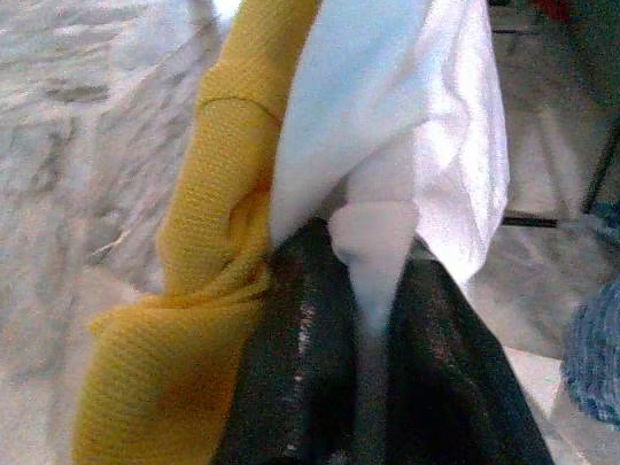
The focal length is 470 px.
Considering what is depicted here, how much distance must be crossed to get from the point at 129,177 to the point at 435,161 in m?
0.96

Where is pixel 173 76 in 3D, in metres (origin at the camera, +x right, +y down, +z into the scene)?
(-0.325, -0.373, 1.108)

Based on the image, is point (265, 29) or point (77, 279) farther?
point (77, 279)

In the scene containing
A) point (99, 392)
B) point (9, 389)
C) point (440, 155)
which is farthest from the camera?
point (9, 389)

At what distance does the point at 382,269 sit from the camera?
0.07 meters

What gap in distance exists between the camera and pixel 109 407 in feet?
0.21

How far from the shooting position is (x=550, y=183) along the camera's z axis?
0.86m

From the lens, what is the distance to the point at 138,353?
0.07m

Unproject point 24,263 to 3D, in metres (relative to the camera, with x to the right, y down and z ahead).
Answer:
(-0.532, 0.057, 0.879)

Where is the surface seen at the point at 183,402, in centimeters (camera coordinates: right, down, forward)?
(-1.9, 2.5, 7.0)

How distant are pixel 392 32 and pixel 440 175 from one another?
0.104 ft

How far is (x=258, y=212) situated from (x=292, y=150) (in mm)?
13

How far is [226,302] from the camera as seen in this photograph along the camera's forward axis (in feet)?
0.25

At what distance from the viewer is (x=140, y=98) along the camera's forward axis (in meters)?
1.08

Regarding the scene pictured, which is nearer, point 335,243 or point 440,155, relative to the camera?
point 335,243

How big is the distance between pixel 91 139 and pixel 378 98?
3.548 feet

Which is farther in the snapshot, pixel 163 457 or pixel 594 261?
pixel 594 261

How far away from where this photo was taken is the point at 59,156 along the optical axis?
100.4cm

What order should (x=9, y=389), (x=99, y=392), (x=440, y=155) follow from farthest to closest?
(x=9, y=389), (x=440, y=155), (x=99, y=392)

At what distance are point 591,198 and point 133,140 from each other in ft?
3.01

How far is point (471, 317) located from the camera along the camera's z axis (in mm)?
62

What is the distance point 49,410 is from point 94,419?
0.81 meters

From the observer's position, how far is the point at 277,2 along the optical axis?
95mm
